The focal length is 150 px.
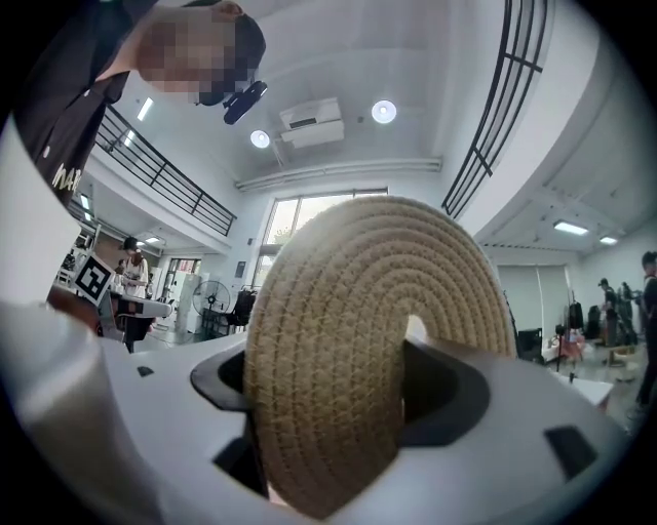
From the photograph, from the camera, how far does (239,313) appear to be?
315.6 cm

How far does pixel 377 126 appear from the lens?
327.5 cm

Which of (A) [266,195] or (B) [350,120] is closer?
(B) [350,120]

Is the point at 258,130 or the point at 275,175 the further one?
the point at 275,175

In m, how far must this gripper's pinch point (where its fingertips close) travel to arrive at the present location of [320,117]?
4.336

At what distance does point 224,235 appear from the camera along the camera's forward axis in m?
4.334

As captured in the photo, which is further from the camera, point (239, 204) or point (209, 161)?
point (239, 204)

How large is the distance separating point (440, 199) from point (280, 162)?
449.8 centimetres

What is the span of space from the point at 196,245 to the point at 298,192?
3.613 m

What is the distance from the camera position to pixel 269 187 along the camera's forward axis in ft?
14.786

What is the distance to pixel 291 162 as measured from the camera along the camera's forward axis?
4.519 metres

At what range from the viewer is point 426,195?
3.297 m

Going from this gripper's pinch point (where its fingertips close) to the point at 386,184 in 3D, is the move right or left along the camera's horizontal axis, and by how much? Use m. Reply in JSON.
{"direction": "right", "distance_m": 1.406}

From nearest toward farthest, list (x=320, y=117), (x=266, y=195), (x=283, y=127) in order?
(x=320, y=117), (x=283, y=127), (x=266, y=195)

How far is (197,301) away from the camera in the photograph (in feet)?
10.703

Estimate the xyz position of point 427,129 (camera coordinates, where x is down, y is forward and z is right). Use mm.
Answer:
(-3229, 2833, 2340)

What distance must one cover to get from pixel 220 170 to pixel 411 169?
19.048 ft

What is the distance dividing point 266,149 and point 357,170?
3050 mm

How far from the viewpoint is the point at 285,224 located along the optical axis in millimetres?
4405

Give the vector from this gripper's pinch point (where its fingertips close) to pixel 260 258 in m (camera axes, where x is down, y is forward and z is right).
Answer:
(-0.046, 4.066, -2.092)

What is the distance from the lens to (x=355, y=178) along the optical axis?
3946 mm

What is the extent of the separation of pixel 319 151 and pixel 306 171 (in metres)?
0.932

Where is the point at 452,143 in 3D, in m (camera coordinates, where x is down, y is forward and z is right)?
(-2.459, 2.332, 2.510)

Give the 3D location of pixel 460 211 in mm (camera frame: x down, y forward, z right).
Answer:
(-914, 2451, 2461)

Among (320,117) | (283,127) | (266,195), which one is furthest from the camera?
(266,195)

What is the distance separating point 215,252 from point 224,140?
357.5 centimetres
